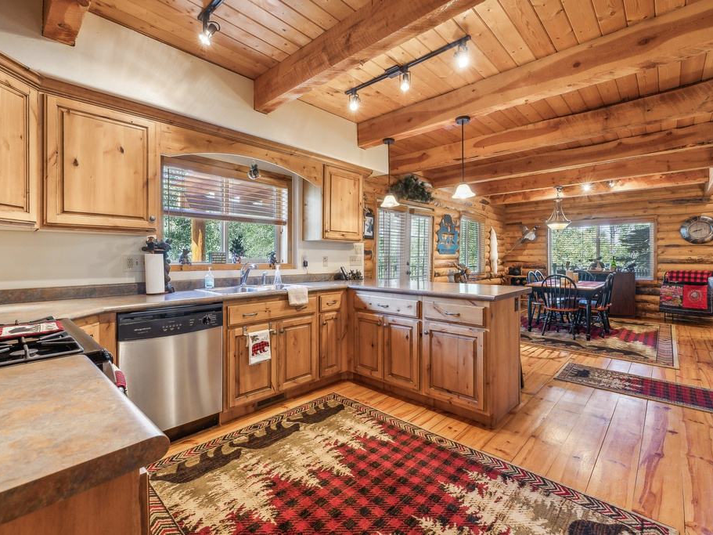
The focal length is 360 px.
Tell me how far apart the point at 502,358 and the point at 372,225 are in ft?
8.06

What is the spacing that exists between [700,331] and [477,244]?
12.1 feet

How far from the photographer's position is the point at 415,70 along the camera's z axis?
284 cm

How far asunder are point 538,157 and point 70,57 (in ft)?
16.6

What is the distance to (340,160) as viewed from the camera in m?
3.83

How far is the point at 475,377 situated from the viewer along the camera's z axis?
256cm

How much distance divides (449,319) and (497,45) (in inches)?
76.8

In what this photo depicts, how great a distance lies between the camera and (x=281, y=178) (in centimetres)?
370

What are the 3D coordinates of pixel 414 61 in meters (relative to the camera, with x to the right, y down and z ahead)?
(0.43, -1.52, 2.67)

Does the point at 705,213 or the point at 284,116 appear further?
the point at 705,213

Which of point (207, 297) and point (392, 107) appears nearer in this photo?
point (207, 297)

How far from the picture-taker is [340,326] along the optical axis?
336 centimetres

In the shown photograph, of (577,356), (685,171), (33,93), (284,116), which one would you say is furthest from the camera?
(685,171)

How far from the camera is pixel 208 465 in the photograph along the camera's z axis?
2090 mm

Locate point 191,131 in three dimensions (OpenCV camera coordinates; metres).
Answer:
(-1.25, -1.03, 2.75)

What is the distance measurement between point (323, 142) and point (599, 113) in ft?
8.74

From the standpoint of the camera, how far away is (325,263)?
4003 mm

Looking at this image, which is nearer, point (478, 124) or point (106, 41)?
point (106, 41)

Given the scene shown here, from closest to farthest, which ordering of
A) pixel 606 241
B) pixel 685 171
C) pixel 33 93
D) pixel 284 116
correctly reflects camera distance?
pixel 33 93 → pixel 284 116 → pixel 685 171 → pixel 606 241

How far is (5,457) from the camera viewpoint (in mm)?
532

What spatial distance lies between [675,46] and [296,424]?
3.38 meters

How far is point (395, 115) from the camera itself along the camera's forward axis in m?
3.62

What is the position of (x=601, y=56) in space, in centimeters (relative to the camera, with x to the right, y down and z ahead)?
(161, -138, 236)
